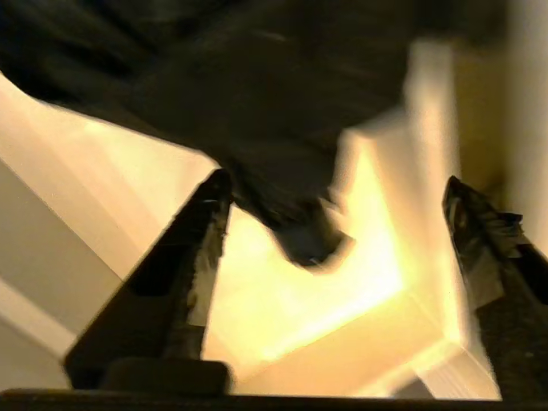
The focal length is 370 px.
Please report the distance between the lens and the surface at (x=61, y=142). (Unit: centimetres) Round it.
~19 cm
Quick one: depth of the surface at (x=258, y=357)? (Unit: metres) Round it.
~0.32 m
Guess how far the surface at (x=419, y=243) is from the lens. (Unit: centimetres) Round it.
~25 cm
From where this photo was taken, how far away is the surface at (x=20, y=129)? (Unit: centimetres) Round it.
~18 cm
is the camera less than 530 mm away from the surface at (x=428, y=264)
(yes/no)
yes
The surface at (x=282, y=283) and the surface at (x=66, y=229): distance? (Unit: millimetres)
~150 mm
